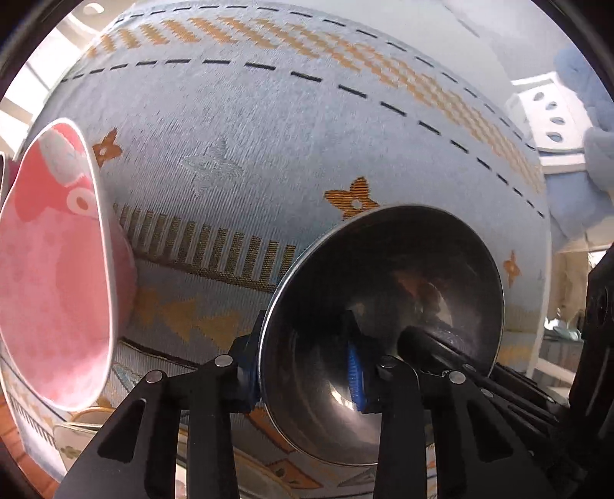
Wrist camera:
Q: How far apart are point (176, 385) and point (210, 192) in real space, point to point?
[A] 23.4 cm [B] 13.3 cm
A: [B] 13.3 cm
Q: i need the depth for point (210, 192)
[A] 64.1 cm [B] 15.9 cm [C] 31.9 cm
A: [B] 15.9 cm
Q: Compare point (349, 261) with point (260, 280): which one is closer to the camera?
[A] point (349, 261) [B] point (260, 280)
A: [A] point (349, 261)
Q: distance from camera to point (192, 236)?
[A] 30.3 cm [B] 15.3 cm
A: [B] 15.3 cm
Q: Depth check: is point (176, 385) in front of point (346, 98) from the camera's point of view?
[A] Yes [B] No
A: [A] Yes
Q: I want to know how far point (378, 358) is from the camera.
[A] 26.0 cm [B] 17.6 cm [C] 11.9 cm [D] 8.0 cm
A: [D] 8.0 cm
